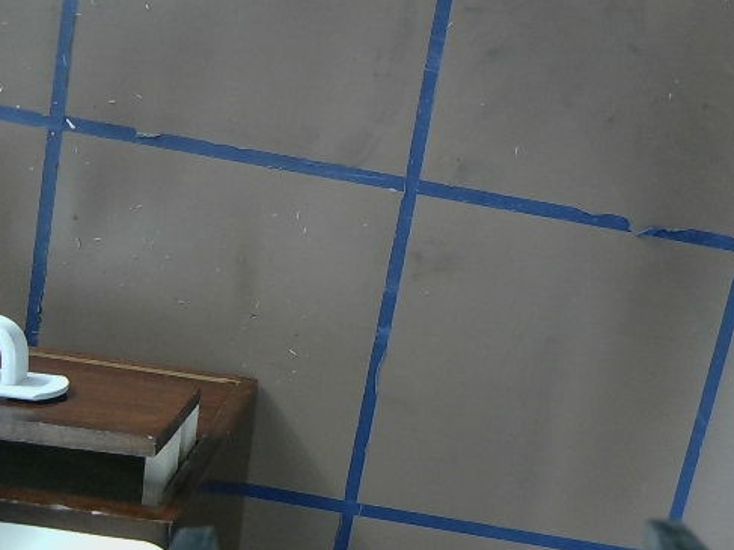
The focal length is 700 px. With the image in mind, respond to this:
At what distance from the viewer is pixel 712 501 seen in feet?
1.67

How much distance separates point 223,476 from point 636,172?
354 mm

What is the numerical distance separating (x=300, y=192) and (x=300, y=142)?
1.31 inches

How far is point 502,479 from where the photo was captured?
507mm

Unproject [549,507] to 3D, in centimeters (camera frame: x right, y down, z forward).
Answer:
(13.4, 17.1, 51.0)

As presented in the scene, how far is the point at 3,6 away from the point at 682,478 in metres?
0.57

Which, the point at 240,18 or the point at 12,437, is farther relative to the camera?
the point at 240,18

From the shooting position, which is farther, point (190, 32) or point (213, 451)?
point (190, 32)

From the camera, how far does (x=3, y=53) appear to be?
0.47m

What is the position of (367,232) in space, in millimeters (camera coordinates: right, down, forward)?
(0, -29, 484)

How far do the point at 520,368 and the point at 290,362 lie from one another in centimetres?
16.4

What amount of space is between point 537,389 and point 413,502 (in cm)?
12.3

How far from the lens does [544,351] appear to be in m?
0.49

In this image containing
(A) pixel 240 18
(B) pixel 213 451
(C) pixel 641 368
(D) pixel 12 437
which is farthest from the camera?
(C) pixel 641 368

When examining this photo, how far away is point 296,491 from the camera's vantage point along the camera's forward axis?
0.51m

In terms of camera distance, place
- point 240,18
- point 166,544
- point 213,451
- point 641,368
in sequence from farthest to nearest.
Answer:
point 641,368, point 240,18, point 213,451, point 166,544

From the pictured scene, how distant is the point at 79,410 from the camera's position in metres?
0.34

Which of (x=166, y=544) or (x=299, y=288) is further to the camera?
(x=299, y=288)

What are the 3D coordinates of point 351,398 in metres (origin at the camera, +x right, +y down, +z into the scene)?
(-0.011, 0.089, 0.500)

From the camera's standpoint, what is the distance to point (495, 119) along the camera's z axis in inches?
18.59

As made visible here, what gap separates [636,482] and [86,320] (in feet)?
1.35

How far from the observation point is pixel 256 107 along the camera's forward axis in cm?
47.3

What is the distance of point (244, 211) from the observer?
482mm
